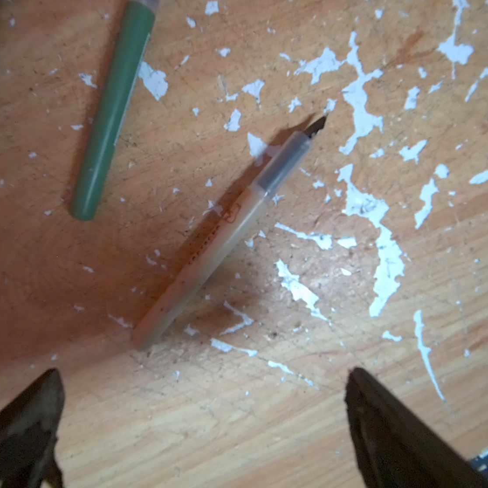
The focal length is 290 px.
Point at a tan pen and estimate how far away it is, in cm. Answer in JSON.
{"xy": [241, 216], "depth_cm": 12.1}
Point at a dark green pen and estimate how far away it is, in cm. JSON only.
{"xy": [139, 15], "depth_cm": 11.1}
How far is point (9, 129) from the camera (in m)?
0.12
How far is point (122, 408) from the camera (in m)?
0.14
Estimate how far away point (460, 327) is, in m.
0.15
